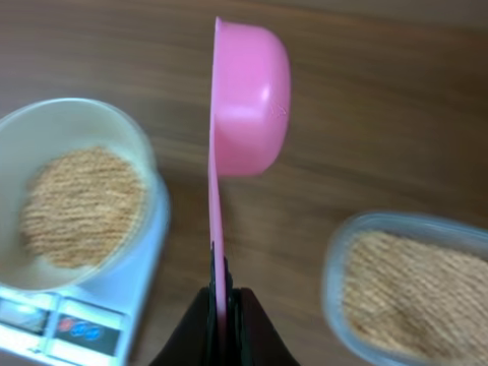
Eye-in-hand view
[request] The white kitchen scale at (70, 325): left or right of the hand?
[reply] Left.
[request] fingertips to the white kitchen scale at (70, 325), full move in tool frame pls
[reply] Left 14.8 centimeters, down 18.1 centimeters, forward 15.3 centimeters.
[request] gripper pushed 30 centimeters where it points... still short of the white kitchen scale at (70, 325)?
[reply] No.
